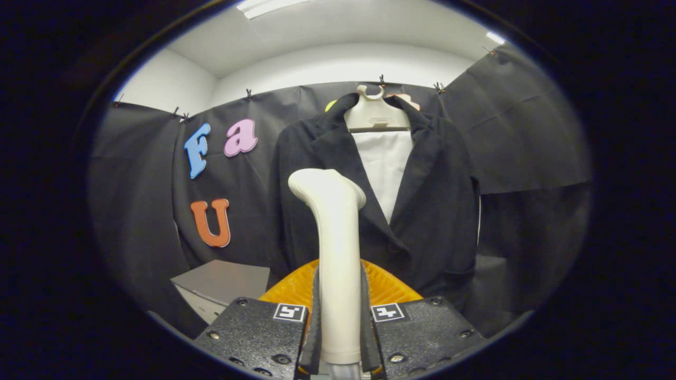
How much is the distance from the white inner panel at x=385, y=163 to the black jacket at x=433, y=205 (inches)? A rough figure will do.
approx. 5 in
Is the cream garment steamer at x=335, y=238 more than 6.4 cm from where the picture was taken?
yes
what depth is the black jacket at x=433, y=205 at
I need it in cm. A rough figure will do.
approx. 27 cm
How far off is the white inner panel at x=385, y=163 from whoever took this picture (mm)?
approx. 295 mm
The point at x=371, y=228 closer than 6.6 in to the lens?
no
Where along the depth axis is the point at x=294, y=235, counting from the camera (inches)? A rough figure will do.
approx. 11 in
